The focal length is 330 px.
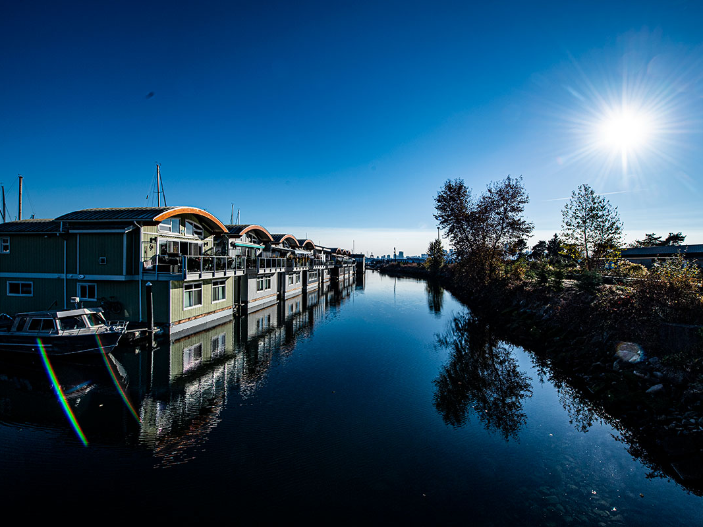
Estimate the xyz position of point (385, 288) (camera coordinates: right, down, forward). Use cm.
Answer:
(614, 458, 5952)

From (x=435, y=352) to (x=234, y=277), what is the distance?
17.1m

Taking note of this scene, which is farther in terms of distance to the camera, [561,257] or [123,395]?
[561,257]

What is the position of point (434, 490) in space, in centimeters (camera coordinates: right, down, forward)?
(186, 510, 745)

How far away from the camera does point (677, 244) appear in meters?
57.0

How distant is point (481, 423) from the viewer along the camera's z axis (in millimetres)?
10845

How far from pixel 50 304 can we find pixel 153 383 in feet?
38.6

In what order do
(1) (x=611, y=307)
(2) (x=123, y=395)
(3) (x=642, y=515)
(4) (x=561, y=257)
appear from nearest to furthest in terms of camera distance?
1. (3) (x=642, y=515)
2. (2) (x=123, y=395)
3. (1) (x=611, y=307)
4. (4) (x=561, y=257)

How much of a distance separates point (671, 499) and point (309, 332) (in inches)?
739

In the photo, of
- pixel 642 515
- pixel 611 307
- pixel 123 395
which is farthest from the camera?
pixel 611 307

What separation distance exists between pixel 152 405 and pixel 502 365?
51.3 feet

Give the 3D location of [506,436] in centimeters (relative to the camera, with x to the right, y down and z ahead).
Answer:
(471, 524, 1005)

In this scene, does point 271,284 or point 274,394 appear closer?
point 274,394

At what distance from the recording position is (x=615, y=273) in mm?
22313

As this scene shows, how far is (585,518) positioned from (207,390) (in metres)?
11.9

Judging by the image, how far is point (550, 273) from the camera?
27314 millimetres

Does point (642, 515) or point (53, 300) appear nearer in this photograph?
point (642, 515)

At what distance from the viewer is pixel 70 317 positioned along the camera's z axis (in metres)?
14.8

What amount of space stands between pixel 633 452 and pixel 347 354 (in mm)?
12096

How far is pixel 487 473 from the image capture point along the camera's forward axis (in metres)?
8.14

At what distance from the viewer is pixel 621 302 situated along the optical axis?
15926 millimetres

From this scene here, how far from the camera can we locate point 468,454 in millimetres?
8987

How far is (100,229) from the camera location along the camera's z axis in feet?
60.1
